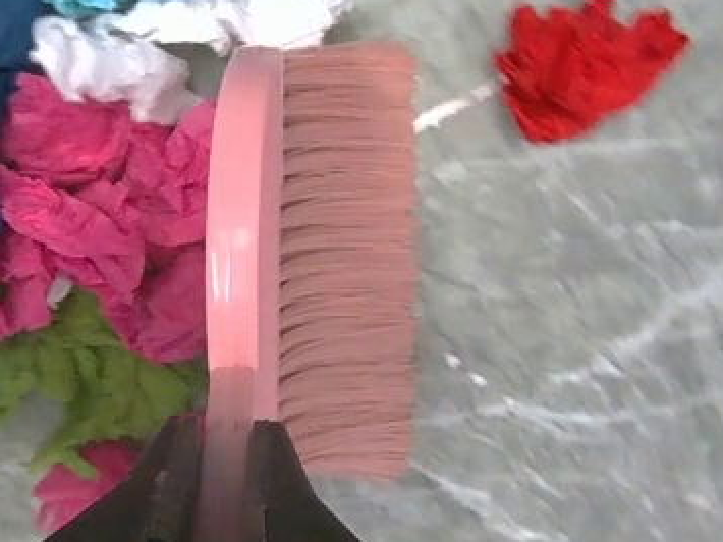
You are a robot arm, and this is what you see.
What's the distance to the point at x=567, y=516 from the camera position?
0.294 metres
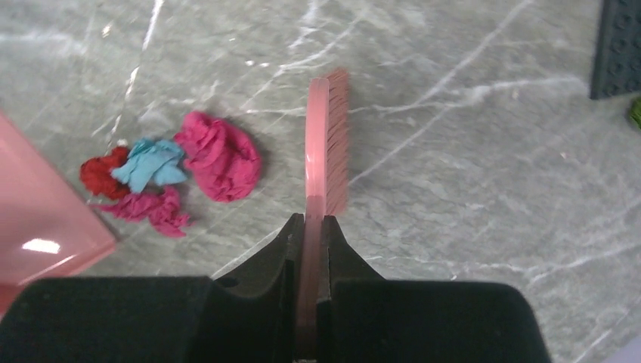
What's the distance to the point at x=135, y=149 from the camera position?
0.245 metres
